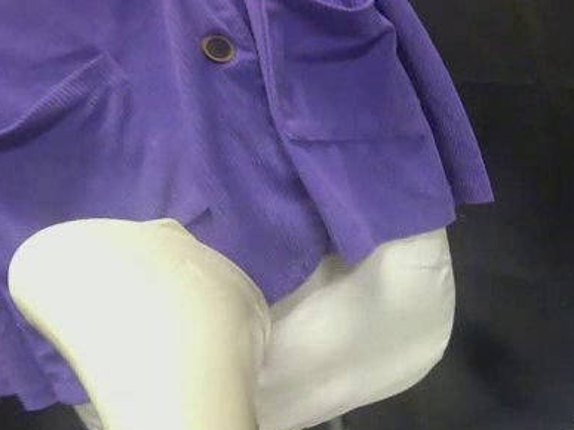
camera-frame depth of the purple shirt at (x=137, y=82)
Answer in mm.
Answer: about 298 mm
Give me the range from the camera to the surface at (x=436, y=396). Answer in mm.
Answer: about 1011 mm
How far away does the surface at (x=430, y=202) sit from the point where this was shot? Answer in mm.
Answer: about 367 mm
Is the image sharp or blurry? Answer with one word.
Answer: Blurry
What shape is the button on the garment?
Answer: Round
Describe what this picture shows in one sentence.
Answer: A purple ribbed garment with a button and pockets hangs on a white form against a black background, with a smooth, pale rounded object in front of it.
